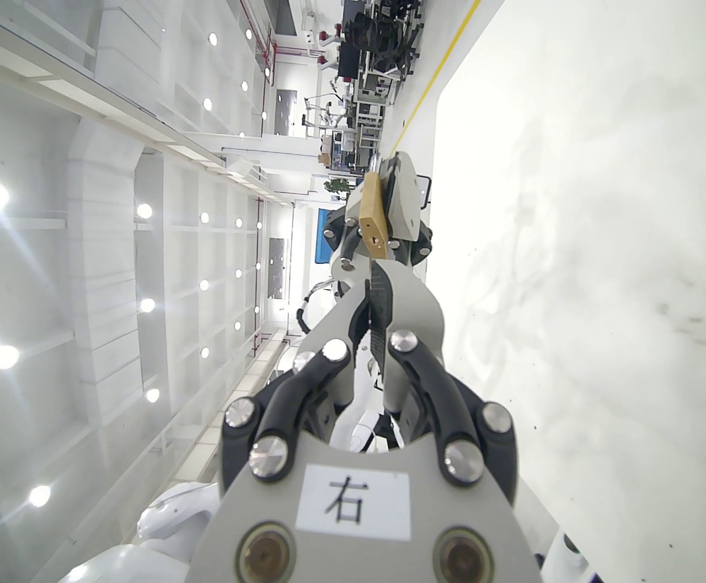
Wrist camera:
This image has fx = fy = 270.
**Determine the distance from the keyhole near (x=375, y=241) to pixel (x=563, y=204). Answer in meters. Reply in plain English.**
Measured in 3D, the distance from the keyhole near (x=375, y=241) to pixel (x=563, y=204) is 0.20 m.

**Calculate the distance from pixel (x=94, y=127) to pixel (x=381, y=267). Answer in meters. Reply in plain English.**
The segment joining pixel (x=94, y=127) and pixel (x=381, y=267) has a length of 3.99 m.

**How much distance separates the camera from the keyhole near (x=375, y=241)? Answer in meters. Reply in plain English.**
Along the camera's viewing axis, the keyhole near (x=375, y=241) is 0.16 m out.

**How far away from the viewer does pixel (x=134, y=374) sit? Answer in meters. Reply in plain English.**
The estimated depth of pixel (x=134, y=374) from the camera is 3.21 m.

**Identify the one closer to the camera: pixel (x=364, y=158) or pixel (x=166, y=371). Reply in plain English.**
From the camera's viewpoint, the closer of pixel (x=364, y=158) and pixel (x=166, y=371) is pixel (x=166, y=371).

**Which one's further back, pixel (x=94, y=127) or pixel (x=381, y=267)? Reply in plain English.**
Seen from the camera, of pixel (x=94, y=127) and pixel (x=381, y=267) the further one is pixel (x=94, y=127).

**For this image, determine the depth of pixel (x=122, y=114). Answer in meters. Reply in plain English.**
The camera sees pixel (x=122, y=114) at a depth of 2.43 m.

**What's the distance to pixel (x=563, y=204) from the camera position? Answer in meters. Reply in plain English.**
The camera sees pixel (x=563, y=204) at a depth of 0.24 m.

